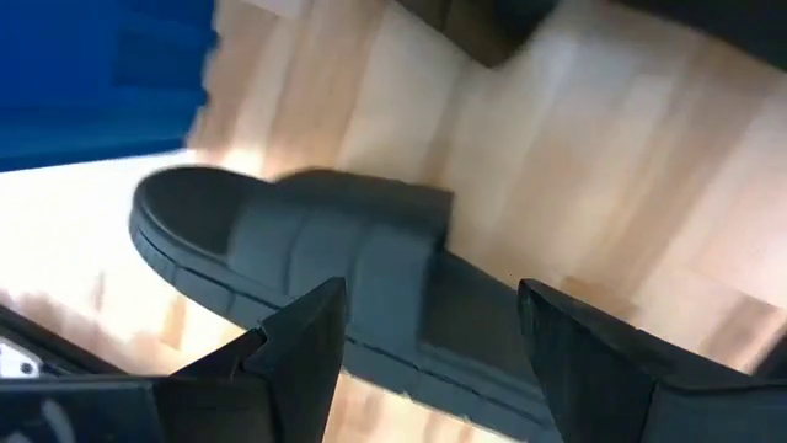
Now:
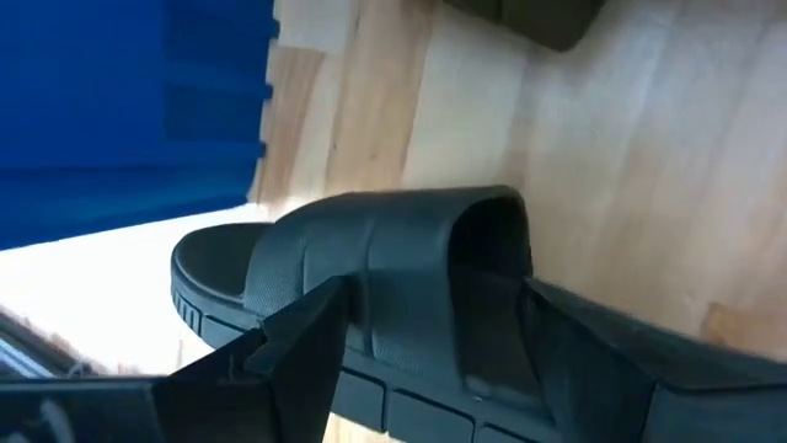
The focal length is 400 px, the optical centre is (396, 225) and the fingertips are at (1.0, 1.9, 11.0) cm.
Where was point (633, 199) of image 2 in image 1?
[526, 191]
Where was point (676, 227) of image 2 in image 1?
[553, 217]
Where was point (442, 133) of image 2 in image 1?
[381, 113]
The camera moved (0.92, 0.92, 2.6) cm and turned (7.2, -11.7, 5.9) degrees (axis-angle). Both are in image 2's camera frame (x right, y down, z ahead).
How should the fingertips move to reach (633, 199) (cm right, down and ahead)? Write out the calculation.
Same point in image 1: (526, 191)
Lens distortion: small
Corrected for the turn = (526, 191) rotated by (-7.2, 11.7, -5.9) degrees = (621, 222)
Disparity in y = 222 - 199 = 23 px
Pixels from centre = 222 - 225 = -3 px
Depth = (focal length · move down - pixels from centre · move ahead) / disparity = (400 · 0.92 - (-3) · 2.6) / 23 = (368 - (-7.8)) / 23 = 375.8 / 23 = 16.3 cm
Right of the camera ≈ 9.8 cm
Down from the camera ≈ -1.0 cm
Offset = (right, down, depth) - fingertips = (9.8, -1.0, 16.3) - (1.0, 1.9, 11.0) = (8.8, -2.9, 5.3) cm
Between the fingers? no
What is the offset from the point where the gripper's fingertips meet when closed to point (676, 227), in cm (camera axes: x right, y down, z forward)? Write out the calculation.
Same point in image 1: (553, 217)
Lens distortion: small
Corrected for the turn = (553, 217) rotated by (-7.2, 11.7, -5.9) degrees = (658, 247)
Disparity in y = 247 - 227 = 20 px
Pixels from centre = 247 - 225 = 22 px
Depth = (focal length · move down - pixels from centre · move ahead) / disparity = (400 · 0.92 - 22 · 2.6) / 20 = (368 - 57.2) / 20 = 310.8 / 20 = 15.5 cm
Right of the camera ≈ 11.0 cm
Down from the camera ≈ 0.1 cm
Offset = (right, down, depth) - fingertips = (11.0, 0.1, 15.5) - (1.0, 1.9, 11.0) = (10.0, -1.8, 4.5) cm
Between the fingers? no
